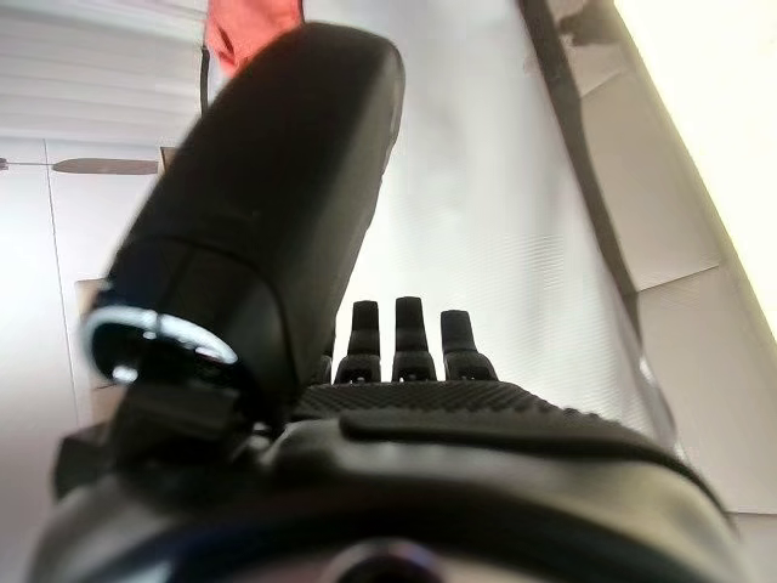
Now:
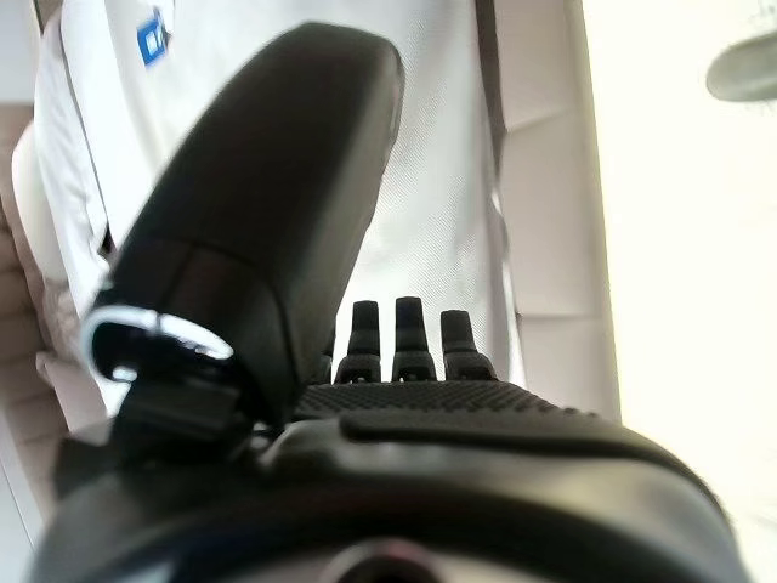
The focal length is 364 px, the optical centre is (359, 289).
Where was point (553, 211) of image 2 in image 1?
[736, 372]
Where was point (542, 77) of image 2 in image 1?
[678, 231]
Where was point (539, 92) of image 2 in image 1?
[680, 247]
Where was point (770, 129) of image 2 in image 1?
out of view
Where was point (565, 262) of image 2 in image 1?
[769, 432]
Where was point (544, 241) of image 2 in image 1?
[735, 407]
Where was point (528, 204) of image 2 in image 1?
[701, 365]
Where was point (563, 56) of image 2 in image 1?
[696, 208]
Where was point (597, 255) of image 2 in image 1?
out of view
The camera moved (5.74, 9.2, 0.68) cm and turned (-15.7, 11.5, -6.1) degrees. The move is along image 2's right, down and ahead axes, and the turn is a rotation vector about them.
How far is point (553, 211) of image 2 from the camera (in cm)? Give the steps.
Same point in image 1: (736, 372)
Lens distortion: small
Corrected for the turn = (736, 372) rotated by (15.7, -11.5, 6.1) degrees = (597, 295)
Disparity in y = 295 - 211 = 84 px
Pixels from centre = 295 - 289 = 6 px
Depth = (focal length * move down - pixels from centre * move ahead) / disparity = (364 * 9.2 - 6 * 0.68) / 84 = (3348.8 - 4.08) / 84 = 3344.72 / 84 = 39.8 cm
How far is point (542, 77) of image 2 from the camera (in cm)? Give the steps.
Same point in image 1: (678, 231)
Lens distortion: small
Corrected for the turn = (678, 231) rotated by (15.7, -11.5, 6.1) degrees = (591, 167)
Disparity in y = 167 - 77 = 90 px
Pixels from centre = 167 - 289 = -122 px
Depth = (focal length * move down - pixels from centre * move ahead) / disparity = (364 * 9.2 - (-122) * 0.68) / 90 = (3348.8 - (-82.96)) / 90 = 3431.76 / 90 = 38.1 cm
